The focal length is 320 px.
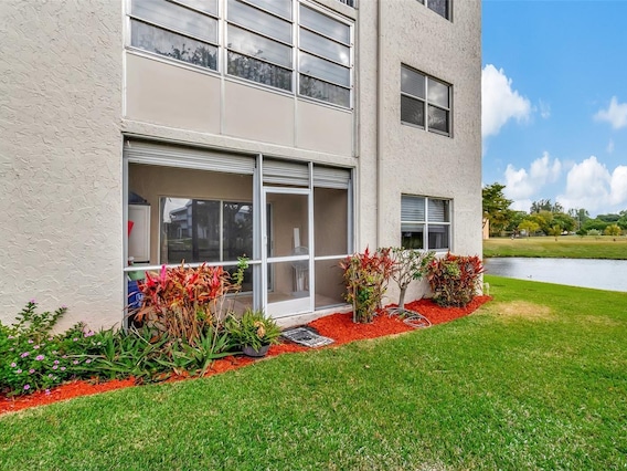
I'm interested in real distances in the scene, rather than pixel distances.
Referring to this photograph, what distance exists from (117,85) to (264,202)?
3.00 meters

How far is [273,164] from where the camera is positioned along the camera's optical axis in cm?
634

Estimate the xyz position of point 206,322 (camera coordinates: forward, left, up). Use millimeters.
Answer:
(4766, 1641, -1331)

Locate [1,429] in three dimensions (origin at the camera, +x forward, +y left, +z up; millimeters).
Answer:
(2852, 2964, -1841)

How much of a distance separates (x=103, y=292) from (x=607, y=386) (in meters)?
7.10

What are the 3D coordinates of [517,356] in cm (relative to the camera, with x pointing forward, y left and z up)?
(523, -325, -194)

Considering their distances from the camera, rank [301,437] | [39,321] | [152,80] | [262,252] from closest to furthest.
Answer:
[301,437] → [39,321] → [152,80] → [262,252]

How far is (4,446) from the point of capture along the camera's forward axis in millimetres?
2653

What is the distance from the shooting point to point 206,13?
5.43 m

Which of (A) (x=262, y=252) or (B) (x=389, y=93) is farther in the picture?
(B) (x=389, y=93)

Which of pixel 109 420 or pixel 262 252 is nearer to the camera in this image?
pixel 109 420

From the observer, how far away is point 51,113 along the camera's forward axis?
4263mm

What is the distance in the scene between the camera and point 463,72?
31.8 feet

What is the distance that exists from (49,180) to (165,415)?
354 cm

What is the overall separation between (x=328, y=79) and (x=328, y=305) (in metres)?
5.10

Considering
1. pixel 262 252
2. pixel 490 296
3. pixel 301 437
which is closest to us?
pixel 301 437

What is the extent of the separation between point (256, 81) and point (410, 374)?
18.6ft

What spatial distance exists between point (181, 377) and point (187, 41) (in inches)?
211

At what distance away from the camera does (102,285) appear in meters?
4.60

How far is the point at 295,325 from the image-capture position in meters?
6.54

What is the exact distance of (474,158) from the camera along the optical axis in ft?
32.6

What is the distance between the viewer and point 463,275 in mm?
8530

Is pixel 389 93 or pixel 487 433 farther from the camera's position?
pixel 389 93
